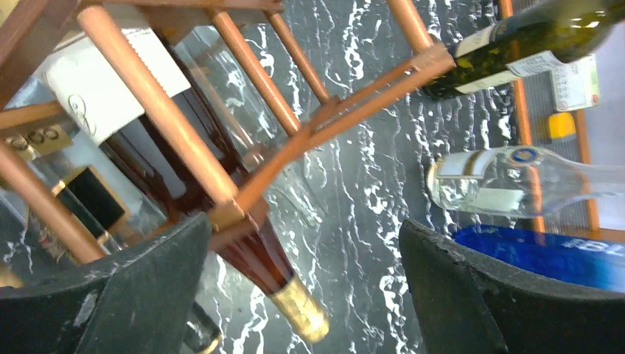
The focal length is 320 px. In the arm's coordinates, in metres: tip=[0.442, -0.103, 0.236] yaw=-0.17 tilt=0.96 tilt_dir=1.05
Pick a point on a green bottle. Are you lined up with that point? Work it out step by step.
Green bottle: pixel (556, 31)
Spot straight below the gripper: (216, 197)
Offset right in the picture ≈ 0.303 m
Offset up in the picture ≈ 0.168 m
Picture right, in the arm's axes = (cos(yaw), sin(yaw)) = (cos(-0.17), sin(-0.17)) = (0.986, -0.169)
Picture up, in the arm's axes = (-sin(yaw), cos(yaw)) = (0.169, 0.986)
Move = offset right * picture right + offset up * picture up = 0.303 * (0.986, -0.169) + 0.168 * (0.169, 0.986) = (0.327, 0.114) m
Target = tip + move = (0.442, -0.103) + (0.327, 0.114) = (0.769, 0.011) m
Length of the move = sqrt(0.327^2 + 0.114^2) = 0.346 m
Lined up (within 0.02 m)? 0.346 >= 0.02, so no
